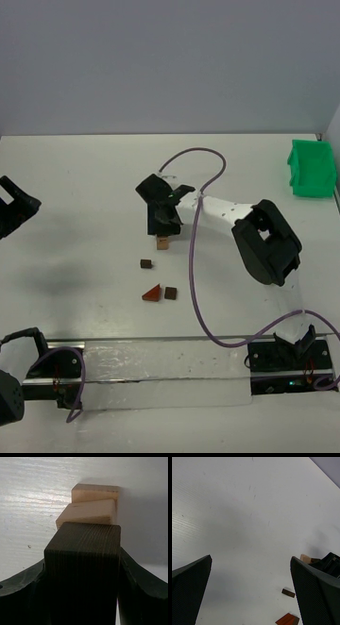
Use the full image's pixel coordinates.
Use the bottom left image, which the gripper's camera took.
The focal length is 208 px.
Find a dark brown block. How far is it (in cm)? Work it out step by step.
Pixel: (83, 579)
Endpoints: (47, 586), (117, 589)
Apparent size = sqrt((117 - 47)^2 + (589 - 586)^2) = 70 px
Actual size ≈ 2.9 cm
Depth = focal length * actual size / apparent size = 208 * 2.9 / 70 = 8.6 cm
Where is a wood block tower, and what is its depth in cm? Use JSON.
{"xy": [92, 505], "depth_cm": 12.0}
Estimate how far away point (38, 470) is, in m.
0.142
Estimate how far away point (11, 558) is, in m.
0.176
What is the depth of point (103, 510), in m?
0.111
